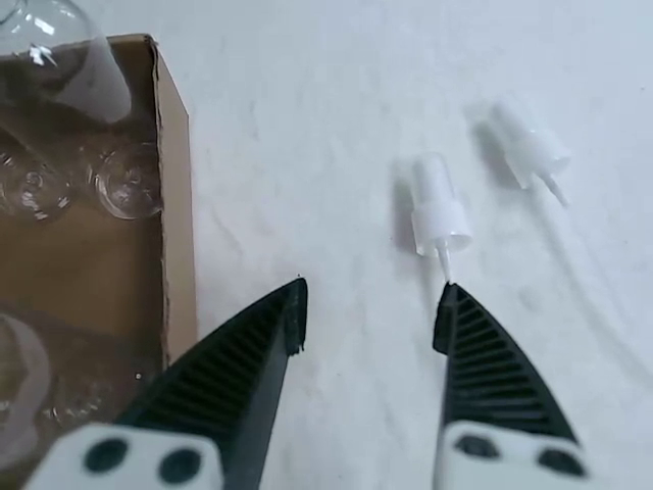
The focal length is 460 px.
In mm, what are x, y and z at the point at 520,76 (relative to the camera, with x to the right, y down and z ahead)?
(94, -86, 236)

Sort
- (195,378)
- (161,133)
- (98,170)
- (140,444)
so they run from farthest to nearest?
(98,170) > (161,133) > (195,378) > (140,444)

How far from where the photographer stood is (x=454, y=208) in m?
0.188

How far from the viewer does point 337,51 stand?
0.242 meters

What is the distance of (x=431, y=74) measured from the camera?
237 millimetres

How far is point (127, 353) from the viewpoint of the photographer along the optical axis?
0.183m

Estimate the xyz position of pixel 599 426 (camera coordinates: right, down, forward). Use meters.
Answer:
(0.100, 0.069, 0.175)

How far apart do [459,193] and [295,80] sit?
3.98 inches

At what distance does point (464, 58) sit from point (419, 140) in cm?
5.6

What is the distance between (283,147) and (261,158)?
0.012m

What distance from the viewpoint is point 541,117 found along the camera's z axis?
227mm

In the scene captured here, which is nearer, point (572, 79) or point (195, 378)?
point (195, 378)

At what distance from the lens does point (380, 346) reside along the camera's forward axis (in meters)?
0.185

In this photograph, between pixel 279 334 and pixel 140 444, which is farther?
pixel 279 334

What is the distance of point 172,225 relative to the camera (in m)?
0.164

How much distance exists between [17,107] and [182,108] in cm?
8.6

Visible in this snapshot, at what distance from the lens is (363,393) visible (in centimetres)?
17.8

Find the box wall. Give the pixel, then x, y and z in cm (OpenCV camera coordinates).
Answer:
(172, 205), at (-6.0, -1.4, 16.8)
